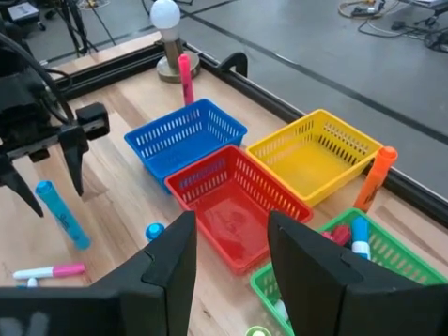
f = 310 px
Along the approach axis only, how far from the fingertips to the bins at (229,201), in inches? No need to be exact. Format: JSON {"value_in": 11}
